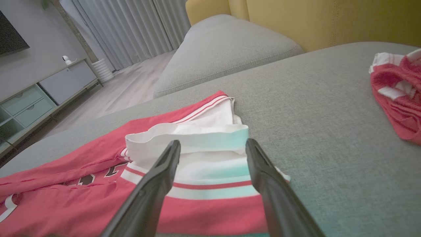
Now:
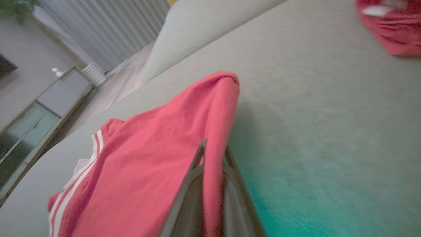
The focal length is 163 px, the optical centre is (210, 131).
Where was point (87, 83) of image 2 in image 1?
[93, 77]
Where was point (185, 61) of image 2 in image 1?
[203, 88]
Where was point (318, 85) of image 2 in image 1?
[331, 150]
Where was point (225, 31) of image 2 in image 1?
[242, 65]
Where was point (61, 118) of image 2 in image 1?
[58, 105]
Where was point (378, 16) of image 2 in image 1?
[389, 97]
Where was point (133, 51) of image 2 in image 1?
[146, 57]
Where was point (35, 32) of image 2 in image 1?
[56, 18]
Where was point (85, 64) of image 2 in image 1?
[96, 58]
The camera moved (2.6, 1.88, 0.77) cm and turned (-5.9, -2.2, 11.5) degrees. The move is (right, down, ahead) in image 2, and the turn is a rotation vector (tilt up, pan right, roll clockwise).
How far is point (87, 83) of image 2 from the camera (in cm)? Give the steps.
Match in image 1: (93, 77)
Lens distortion: small
Corrected for the turn = (93, 77) rotated by (5.9, 2.2, -11.5) degrees = (89, 84)
Shift in x = 89 - 87 = 2 px, too small to triangulate
Estimated depth ≈ 251.9 cm
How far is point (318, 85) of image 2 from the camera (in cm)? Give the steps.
Match in image 1: (331, 150)
Lens distortion: small
Corrected for the turn = (331, 150) rotated by (5.9, 2.2, -11.5) degrees = (341, 108)
Shift in x = 341 - 318 = 23 px
Pixels from centre = 341 - 210 = 131 px
Depth = (focal length × move right - pixels from centre × move ahead) / shift = (163 × 2.6 - 131 × 0.77) / 23 = (423.8 - 100.87) / 23 = 322.93 / 23 = 14.0 cm
